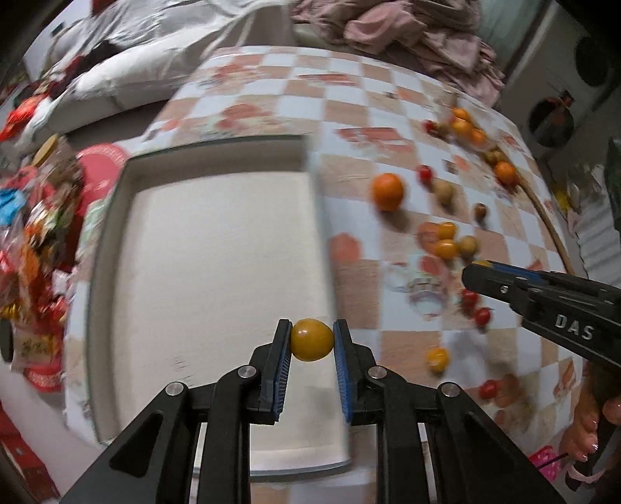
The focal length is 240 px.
Depth-wise, the grey tray at (217, 252) exceeds the yellow tomato at (312, 339) by 8.9cm.
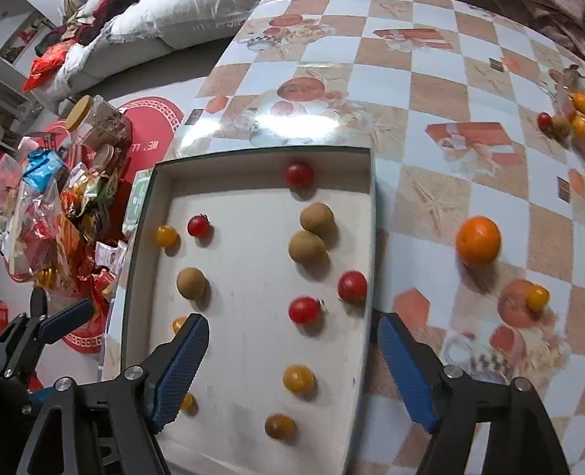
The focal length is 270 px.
Depth-wise, the spot at (180, 265) exceeds the spot at (253, 419) by 5.5cm.
